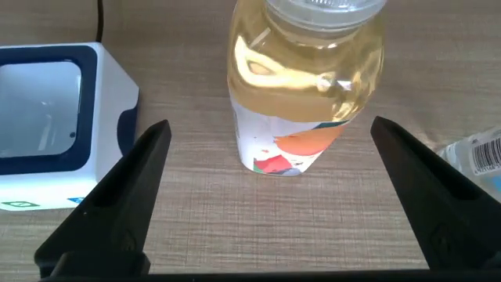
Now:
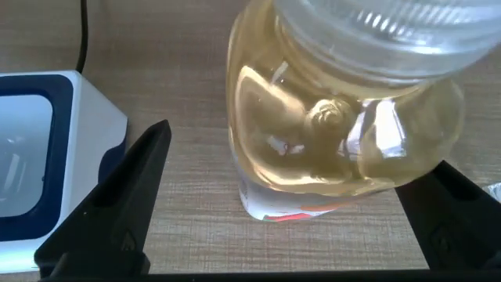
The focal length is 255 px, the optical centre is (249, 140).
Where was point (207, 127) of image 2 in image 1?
[207, 96]
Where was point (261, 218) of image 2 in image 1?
[251, 168]
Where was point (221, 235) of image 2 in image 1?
[218, 183]
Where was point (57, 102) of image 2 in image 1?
[85, 67]
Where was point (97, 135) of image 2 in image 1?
[115, 98]
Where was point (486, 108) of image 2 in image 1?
[453, 82]
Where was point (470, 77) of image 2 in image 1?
[442, 56]
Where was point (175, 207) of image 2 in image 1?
[180, 161]
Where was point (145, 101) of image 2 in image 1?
[153, 74]
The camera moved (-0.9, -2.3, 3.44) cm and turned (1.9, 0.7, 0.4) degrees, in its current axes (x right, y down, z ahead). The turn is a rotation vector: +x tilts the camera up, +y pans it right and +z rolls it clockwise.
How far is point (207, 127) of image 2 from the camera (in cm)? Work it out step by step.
Same point in image 1: (207, 96)
Lens distortion: small
Corrected for the turn = (207, 96) rotated by (-1.9, -0.7, -0.4) degrees = (204, 105)
Disparity in y = 105 − 127 = -22 px
Pixels from centre = 105 − 140 = -35 px
Depth = (focal length × move down − pixels from centre × move ahead) / disparity = (255 × (-2.3) − (-35) × 3.44) / (-22) = (-586.5 − (-120.4)) / (-22) = -466.1 / (-22) = 21.2 cm
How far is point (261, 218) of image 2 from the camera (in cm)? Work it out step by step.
Same point in image 1: (251, 168)
Lens distortion: small
Corrected for the turn = (251, 168) rotated by (-1.9, -0.7, -0.4) degrees = (248, 177)
Disparity in y = 177 − 218 = -41 px
Pixels from centre = 177 − 140 = 37 px
Depth = (focal length × move down − pixels from centre × move ahead) / disparity = (255 × (-2.3) − 37 × 3.44) / (-41) = (-586.5 − 127.28) / (-41) = -713.78 / (-41) = 17.4 cm
